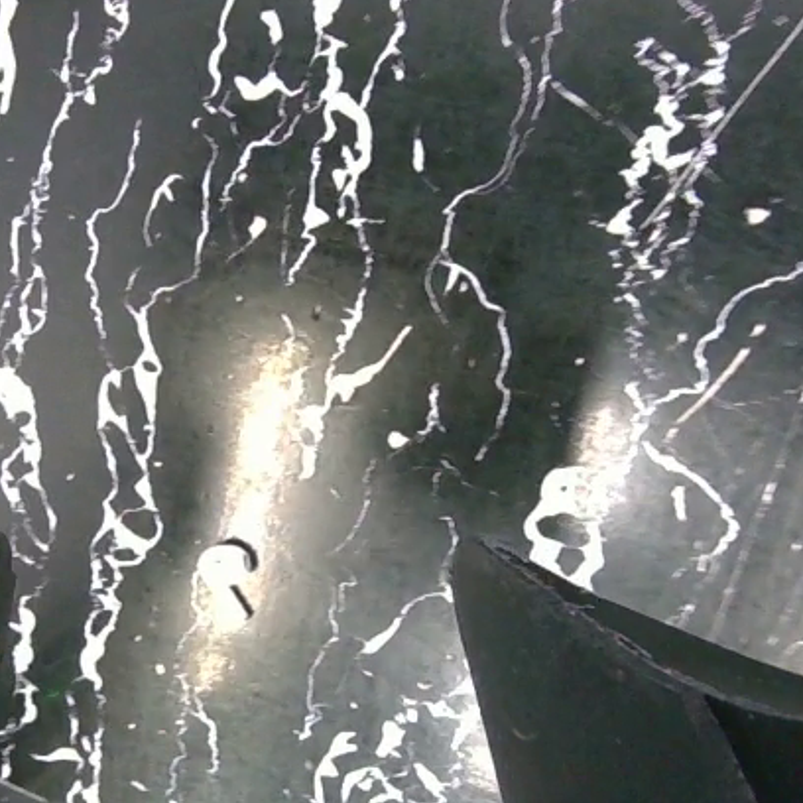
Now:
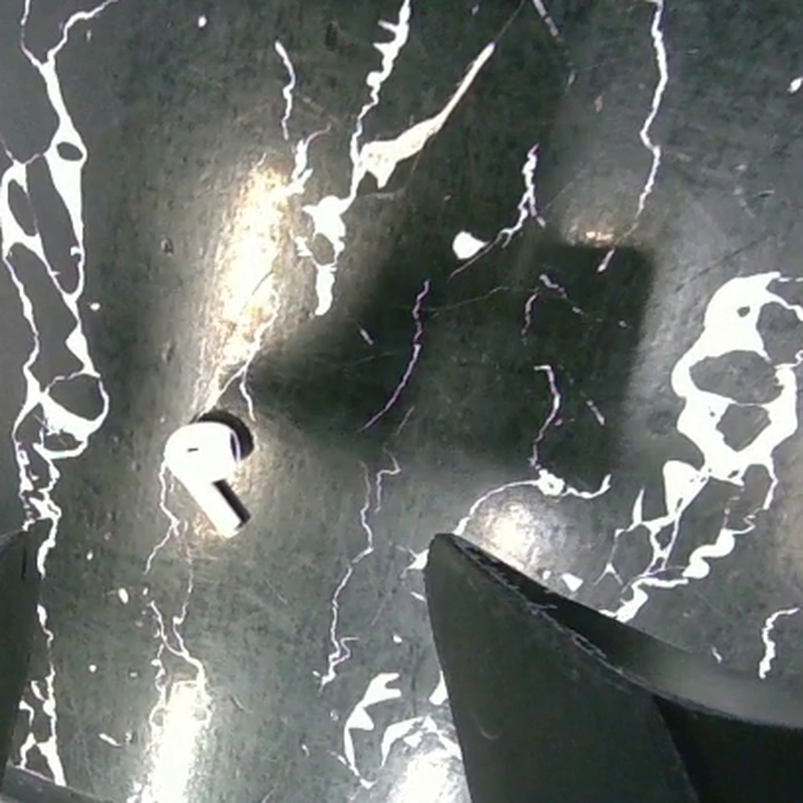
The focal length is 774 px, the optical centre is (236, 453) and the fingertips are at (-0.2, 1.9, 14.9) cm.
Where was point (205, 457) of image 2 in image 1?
[225, 567]
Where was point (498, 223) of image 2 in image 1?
[415, 427]
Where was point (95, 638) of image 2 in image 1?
[136, 702]
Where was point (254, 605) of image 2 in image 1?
[254, 677]
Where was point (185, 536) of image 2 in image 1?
[208, 625]
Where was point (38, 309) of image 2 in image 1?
[119, 464]
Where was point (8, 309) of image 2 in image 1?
[98, 463]
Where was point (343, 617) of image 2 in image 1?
[316, 687]
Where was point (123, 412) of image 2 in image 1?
[171, 536]
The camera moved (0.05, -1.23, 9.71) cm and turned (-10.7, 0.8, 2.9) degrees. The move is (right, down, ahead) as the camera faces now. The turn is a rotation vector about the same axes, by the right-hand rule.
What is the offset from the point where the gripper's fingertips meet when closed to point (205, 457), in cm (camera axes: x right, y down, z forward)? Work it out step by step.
In image 1: (225, 567)
Lens distortion: small
With the camera's turn undone = (225, 567) rotated by (10.7, -0.8, -2.9) degrees = (216, 422)
Disparity in y = 422 − 457 = -35 px
Pixels from centre = 422 − 453 = -31 px
Depth = (focal length × move down − pixels from centre × move ahead) / disparity = (774 × (-1.23) − (-31) × 9.71) / (-35) = (-952.02 − (-301.01)) / (-35) = -651.01 / (-35) = 18.6 cm
Right of the camera = (x − centre x) × depth / focal length = (205 − 236) × 18.6 / 774 = -0.7 cm
Down from the camera = (y − centre y) × depth / focal length = (457 − 453) × 18.6 / 774 = 0.1 cm
Offset = (right, down, depth) − fingertips = (-0.7, 0.1, 18.6) − (-0.2, 1.9, 14.9) = (-0.5, -1.8, 3.7) cm
Between the fingers? no
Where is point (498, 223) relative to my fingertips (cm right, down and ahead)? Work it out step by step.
In image 1: (415, 427)
Lens distortion: small
With the camera's turn undone = (415, 427) rotated by (10.7, -0.8, -2.9) degrees = (403, 271)
Disparity in x = 403 − 498 = -95 px
Pixels from centre = 403 − 236 = 167 px
Depth = (focal length × move right − pixels from centre × move ahead) / disparity = (774 × 0.05 − 167 × 9.71) / (-95) = (38.7 − 1621.57) / (-95) = -1582.87 / (-95) = 16.7 cm
Right of the camera = (x − centre x) × depth / focal length = (498 − 236) × 16.7 / 774 = 5.7 cm
Down from the camera = (y − centre y) × depth / focal length = (223 − 453) × 16.7 / 774 = -5.0 cm
Offset = (right, down, depth) − fingertips = (5.7, -5.0, 16.7) − (-0.2, 1.9, 14.9) = (5.9, -6.9, 1.8) cm
Between the fingers? no
